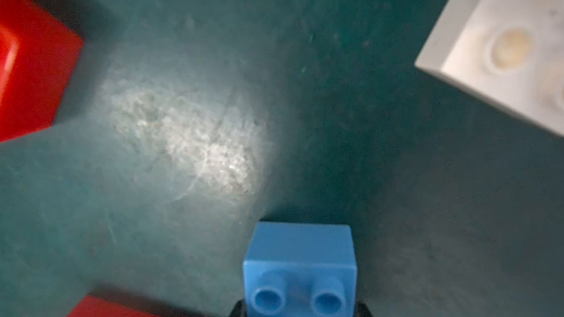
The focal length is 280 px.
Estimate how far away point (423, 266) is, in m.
0.102
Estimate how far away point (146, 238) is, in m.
0.107
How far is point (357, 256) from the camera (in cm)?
10.3
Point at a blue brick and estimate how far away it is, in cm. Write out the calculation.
Pixel: (300, 265)
Opposite edges: (248, 316), (352, 316)
Apparent span = 352 − 248 = 104 px
Physical span ≈ 3.1 cm
Depth = focal length × physical span / apparent span = 280 × 3.1 / 104 = 8.3 cm
